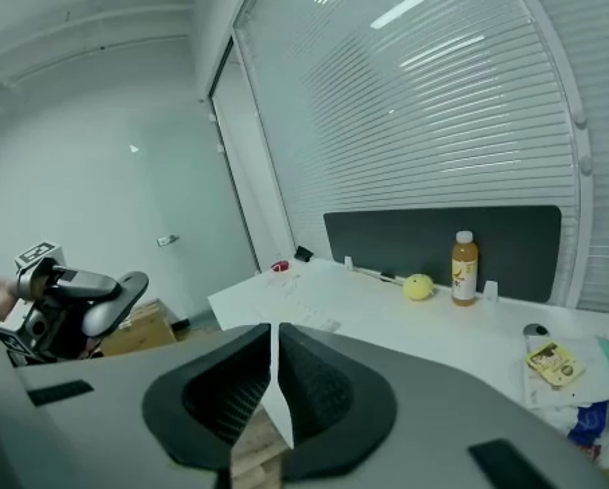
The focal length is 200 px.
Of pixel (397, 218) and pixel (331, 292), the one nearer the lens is pixel (397, 218).
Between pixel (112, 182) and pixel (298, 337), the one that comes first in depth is pixel (298, 337).
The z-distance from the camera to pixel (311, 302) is 0.668m.
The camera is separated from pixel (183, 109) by 1.482m.
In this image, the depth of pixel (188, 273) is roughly 1.713m.
